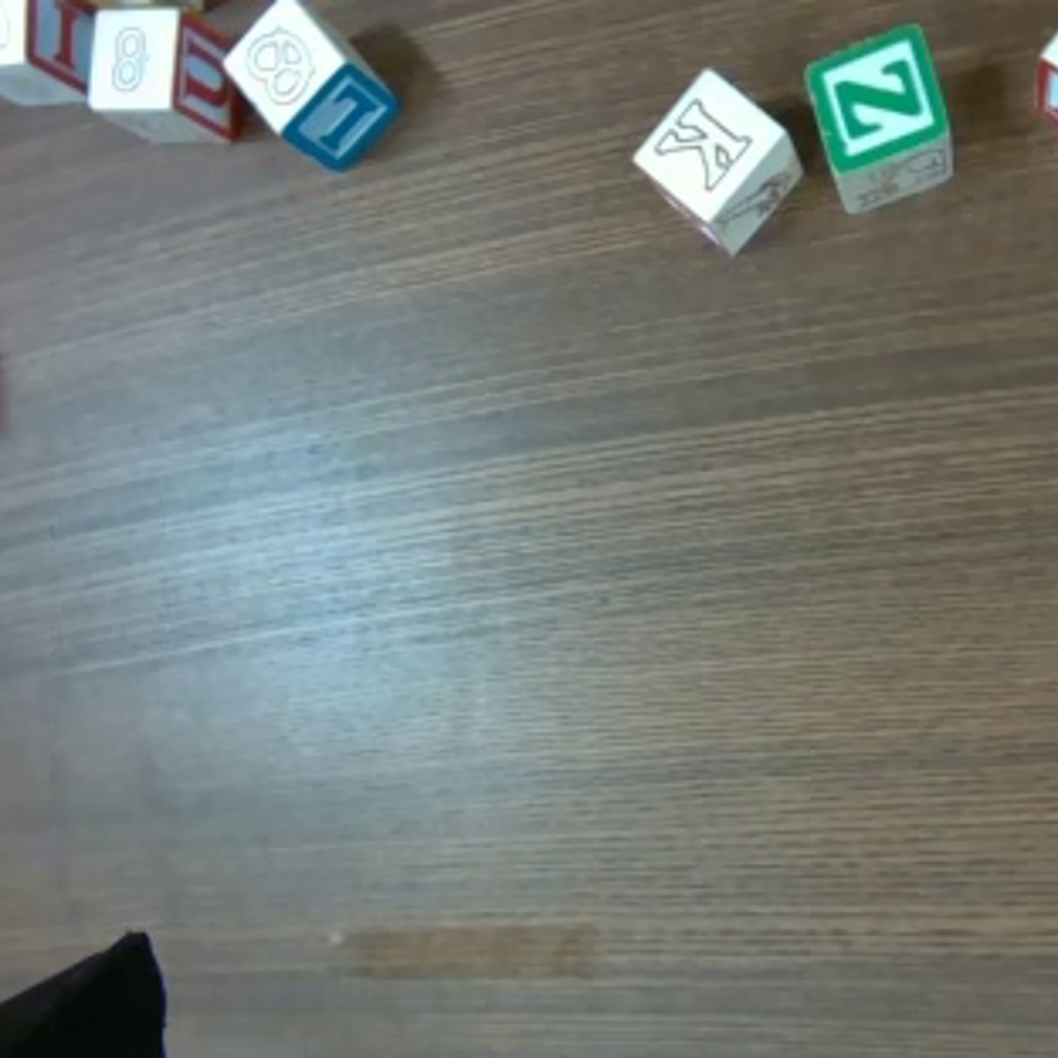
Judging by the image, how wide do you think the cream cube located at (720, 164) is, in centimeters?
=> approximately 3.6 centimetres
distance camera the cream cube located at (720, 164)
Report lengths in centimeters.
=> approximately 27.9 centimetres
